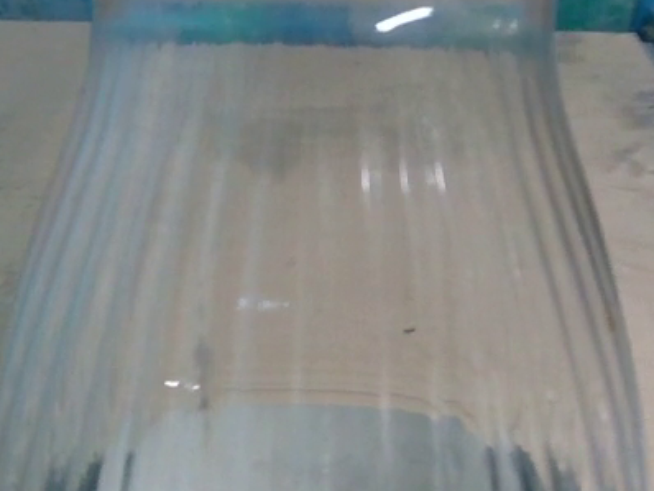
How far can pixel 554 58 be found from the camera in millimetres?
482

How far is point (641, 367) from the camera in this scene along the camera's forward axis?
250 millimetres

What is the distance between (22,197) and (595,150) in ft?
1.069

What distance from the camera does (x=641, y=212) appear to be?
0.329 m

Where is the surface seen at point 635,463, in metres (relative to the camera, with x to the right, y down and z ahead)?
(0.103, 0.073, 0.216)

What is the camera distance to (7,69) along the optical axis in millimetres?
487

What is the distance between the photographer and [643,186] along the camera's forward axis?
0.348 m

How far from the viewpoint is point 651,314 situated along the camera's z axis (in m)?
0.272

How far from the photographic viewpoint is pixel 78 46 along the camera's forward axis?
521 mm

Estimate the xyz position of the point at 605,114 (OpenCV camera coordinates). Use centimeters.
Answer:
(17.6, -8.3, 41.3)

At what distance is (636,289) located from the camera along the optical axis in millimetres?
285

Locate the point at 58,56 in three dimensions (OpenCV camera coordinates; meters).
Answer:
(-0.214, -0.151, 0.506)

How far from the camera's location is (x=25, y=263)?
0.296m
